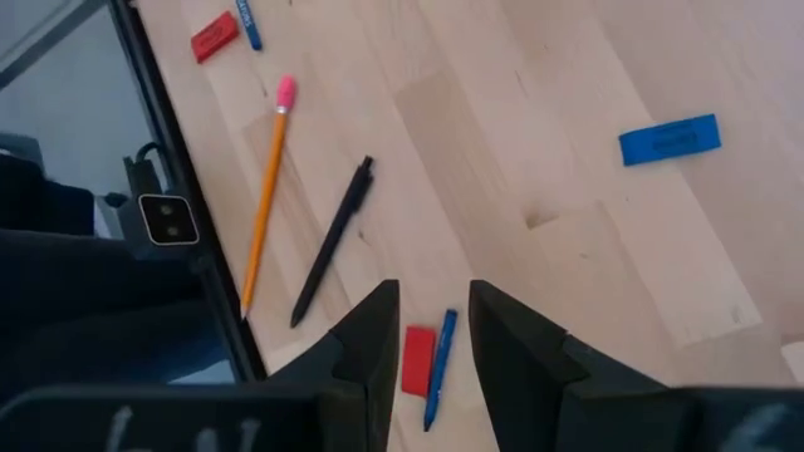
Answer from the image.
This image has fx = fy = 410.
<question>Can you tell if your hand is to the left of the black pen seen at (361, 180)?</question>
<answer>Nope.</answer>
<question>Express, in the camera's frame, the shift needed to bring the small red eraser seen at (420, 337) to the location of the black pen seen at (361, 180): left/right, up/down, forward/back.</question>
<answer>0.04 m left, 0.11 m up and 0.01 m forward.</answer>
